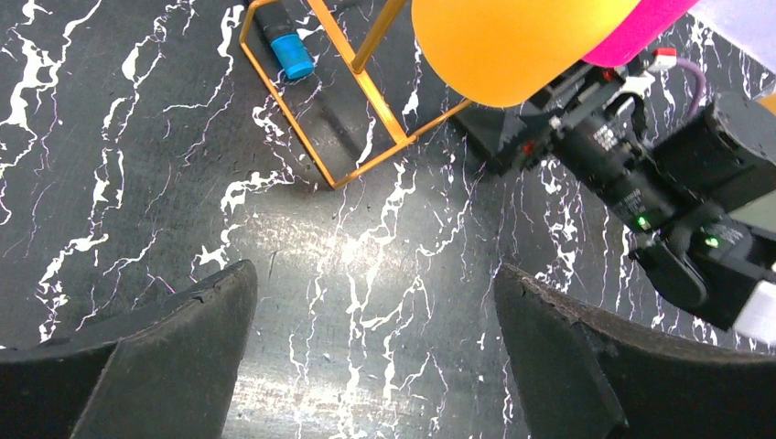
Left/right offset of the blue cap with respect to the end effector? Roughly 0.078 m left for the blue cap.
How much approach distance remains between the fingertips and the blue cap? The blue cap is 0.250 m ahead.
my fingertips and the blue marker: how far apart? Around 0.284 m, I'd say.
